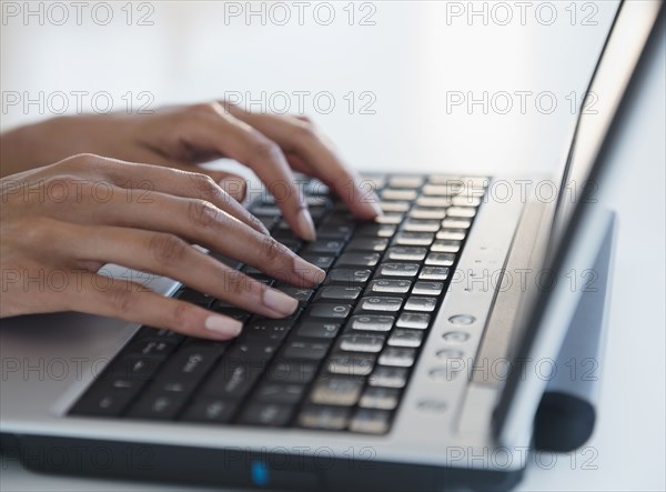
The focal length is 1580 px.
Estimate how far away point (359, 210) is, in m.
0.742
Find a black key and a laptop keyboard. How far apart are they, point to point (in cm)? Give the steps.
Black key: at (104, 401), depth ≈ 54.7 cm
Laptop keyboard: at (326, 322), depth ≈ 60.2 cm
Offset in the image plane ≈ 8.0 cm
Depth offset = 60.2 - 54.7 = 5.5 cm
Total distance = √(offset in the image plane² + depth offset²) = √(8.0² + 5.5²) = 9.7 cm
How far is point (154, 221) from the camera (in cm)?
62.9
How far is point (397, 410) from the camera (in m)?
0.530
